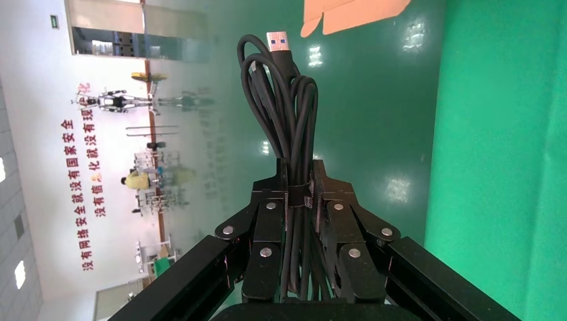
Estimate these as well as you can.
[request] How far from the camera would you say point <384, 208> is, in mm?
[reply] 431
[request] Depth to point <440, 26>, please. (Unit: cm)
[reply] 33.5
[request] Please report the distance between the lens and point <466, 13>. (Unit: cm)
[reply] 31.7
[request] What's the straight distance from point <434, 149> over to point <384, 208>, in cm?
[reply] 11.4
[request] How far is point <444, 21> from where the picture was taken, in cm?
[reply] 33.4
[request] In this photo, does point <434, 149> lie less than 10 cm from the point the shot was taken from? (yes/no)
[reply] No.
